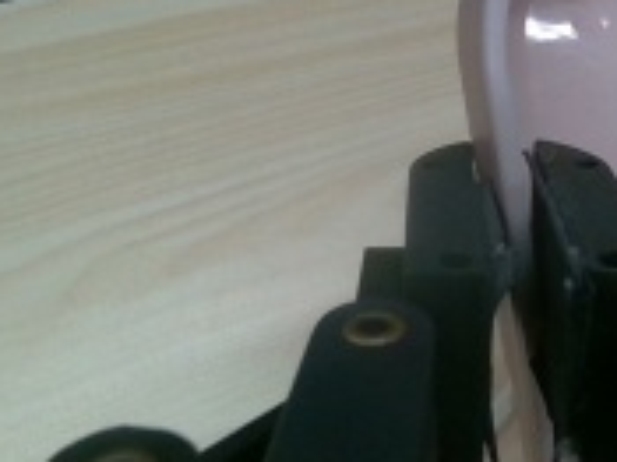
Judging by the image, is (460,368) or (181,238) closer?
(460,368)

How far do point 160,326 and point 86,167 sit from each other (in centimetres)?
6.1

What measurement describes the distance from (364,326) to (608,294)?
2.5 centimetres

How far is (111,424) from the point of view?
26.0cm

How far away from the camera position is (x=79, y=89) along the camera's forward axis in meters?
0.286

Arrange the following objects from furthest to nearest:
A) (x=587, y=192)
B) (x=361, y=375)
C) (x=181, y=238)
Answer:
(x=181, y=238) > (x=587, y=192) > (x=361, y=375)

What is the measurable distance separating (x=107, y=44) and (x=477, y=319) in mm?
243

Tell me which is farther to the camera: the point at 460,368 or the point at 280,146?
the point at 280,146

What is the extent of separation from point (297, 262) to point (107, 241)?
6.4cm

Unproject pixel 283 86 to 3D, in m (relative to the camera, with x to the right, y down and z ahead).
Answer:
(-0.009, -0.055, 0.290)

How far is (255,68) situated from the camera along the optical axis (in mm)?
291

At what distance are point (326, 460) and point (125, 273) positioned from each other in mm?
221

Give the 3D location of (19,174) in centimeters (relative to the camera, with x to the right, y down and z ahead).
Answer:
(-9.7, -2.0, 27.8)

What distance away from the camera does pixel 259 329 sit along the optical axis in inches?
10.59

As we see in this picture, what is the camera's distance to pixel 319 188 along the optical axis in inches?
11.07

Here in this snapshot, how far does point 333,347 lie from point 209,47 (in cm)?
23.8

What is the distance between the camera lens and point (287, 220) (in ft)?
0.912

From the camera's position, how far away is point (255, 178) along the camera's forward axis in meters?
0.281

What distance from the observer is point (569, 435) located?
0.268 ft

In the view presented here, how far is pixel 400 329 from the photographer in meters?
0.073

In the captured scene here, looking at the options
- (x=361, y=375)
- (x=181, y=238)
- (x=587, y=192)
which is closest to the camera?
(x=361, y=375)

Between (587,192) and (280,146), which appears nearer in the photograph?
(587,192)

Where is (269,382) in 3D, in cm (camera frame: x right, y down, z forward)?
(-1.1, 5.0, 26.5)
